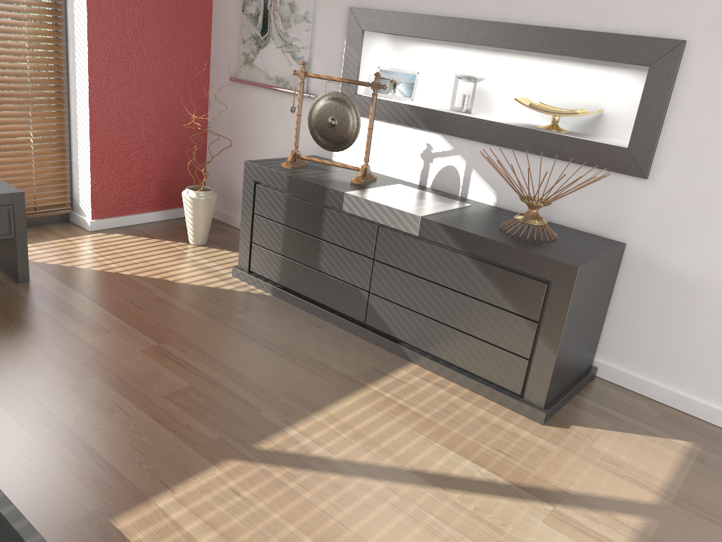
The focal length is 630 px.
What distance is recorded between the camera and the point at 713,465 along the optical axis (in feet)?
7.23

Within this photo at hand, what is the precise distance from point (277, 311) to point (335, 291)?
0.98 feet

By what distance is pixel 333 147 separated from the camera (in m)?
3.01

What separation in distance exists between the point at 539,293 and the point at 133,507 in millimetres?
1459

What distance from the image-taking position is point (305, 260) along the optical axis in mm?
2955

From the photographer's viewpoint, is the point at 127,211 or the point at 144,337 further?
the point at 127,211

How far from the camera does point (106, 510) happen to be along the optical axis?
5.44 feet

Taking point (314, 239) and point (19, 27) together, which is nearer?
point (314, 239)

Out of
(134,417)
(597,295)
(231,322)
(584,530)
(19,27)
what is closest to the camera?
(584,530)

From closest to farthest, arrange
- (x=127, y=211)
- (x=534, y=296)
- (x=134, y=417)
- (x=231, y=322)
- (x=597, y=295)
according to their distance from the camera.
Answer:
1. (x=134, y=417)
2. (x=534, y=296)
3. (x=597, y=295)
4. (x=231, y=322)
5. (x=127, y=211)

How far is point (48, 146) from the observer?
3.52 meters

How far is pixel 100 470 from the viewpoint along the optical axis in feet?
5.90

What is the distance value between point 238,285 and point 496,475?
1.68m

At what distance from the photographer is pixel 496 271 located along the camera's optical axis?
2330 millimetres

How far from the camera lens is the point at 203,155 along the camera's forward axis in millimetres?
4129

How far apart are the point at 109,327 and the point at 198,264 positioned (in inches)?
33.2

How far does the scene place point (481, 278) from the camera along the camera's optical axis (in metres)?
2.38

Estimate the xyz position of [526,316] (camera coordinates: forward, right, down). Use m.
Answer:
(2.29, 0.60, 0.17)

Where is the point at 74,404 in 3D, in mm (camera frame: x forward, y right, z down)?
(2077, -938, 435)

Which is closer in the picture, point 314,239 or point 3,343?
point 3,343

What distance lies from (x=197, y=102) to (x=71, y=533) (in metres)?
2.96

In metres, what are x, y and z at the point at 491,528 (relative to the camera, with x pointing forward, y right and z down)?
(1.78, 0.36, 0.72)

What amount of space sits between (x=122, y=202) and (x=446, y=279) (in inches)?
87.8
